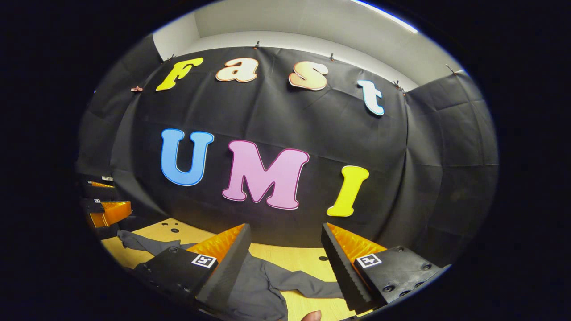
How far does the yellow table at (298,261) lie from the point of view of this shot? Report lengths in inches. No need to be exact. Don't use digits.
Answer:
twenty-three inches
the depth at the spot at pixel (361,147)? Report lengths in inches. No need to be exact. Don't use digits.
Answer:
twenty-six inches
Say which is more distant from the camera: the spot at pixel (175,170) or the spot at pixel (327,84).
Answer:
the spot at pixel (327,84)
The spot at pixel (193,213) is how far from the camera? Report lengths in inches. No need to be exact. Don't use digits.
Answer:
twenty-five inches
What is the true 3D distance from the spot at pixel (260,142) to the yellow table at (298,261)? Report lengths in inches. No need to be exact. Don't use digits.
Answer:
twenty-eight inches
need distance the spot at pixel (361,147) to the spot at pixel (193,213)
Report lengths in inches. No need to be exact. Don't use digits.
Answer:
thirty-nine inches
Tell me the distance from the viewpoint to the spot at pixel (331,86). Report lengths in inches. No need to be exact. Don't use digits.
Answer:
twenty-six inches
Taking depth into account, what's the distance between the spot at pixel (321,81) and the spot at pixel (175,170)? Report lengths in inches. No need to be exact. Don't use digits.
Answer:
thirty-eight inches
